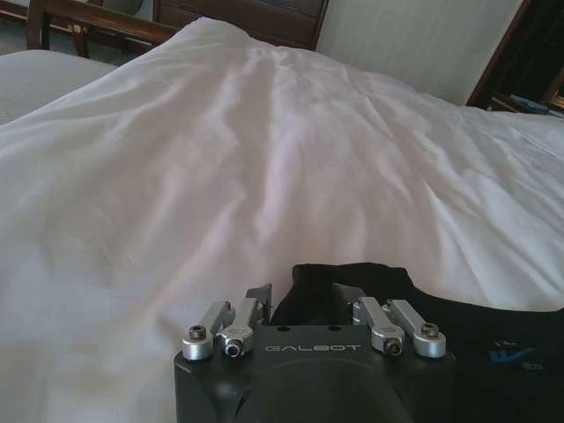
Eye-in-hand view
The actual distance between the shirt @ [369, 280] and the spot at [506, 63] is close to 3.41m.
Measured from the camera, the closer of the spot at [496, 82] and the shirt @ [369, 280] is the shirt @ [369, 280].
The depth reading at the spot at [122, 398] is 0.16m.
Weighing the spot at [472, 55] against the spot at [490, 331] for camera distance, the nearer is the spot at [490, 331].
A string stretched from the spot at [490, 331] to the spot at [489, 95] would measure 3.37m.
